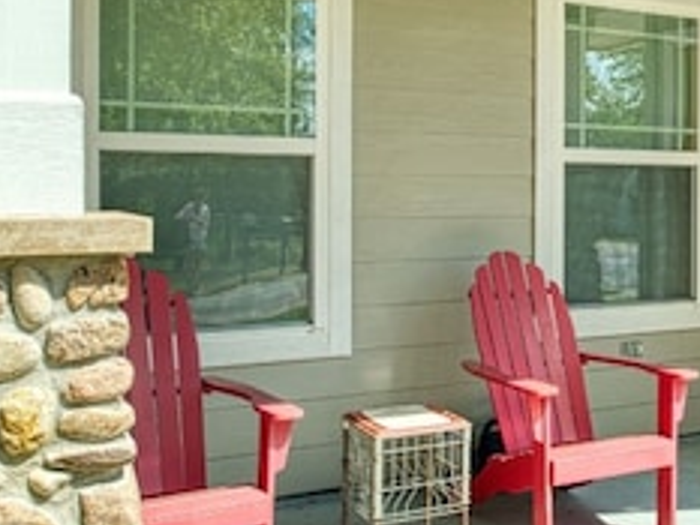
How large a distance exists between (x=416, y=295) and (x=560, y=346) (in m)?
0.66

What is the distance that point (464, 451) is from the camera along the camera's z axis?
3515 mm

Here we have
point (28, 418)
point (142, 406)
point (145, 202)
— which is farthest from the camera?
point (145, 202)

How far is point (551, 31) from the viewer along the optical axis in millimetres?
4548

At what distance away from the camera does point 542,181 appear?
15.1 feet

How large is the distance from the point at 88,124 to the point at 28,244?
83.6 inches

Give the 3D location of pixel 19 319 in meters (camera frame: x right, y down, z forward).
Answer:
(-0.55, 0.09, 1.94)

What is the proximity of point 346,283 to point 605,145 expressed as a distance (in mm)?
1453

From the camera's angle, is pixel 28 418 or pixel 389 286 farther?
pixel 389 286

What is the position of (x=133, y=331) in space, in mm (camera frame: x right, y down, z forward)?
(-652, 209, 3484)

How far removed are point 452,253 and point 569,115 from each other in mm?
892

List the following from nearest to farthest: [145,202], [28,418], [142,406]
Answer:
[28,418], [142,406], [145,202]

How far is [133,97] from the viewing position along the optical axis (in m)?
4.02

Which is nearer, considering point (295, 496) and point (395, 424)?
point (395, 424)

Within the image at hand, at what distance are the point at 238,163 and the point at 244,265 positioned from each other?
1.31ft

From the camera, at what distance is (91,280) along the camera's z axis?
1990mm

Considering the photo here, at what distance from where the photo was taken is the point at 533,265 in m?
4.47

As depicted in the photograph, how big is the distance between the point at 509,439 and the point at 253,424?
99cm

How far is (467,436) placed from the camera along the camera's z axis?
3.51 m

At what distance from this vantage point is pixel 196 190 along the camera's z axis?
415cm

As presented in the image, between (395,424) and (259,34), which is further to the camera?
(259,34)

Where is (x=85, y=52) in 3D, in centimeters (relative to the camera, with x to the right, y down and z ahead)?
(-92, -76, 392)

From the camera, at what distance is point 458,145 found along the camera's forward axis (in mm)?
4433
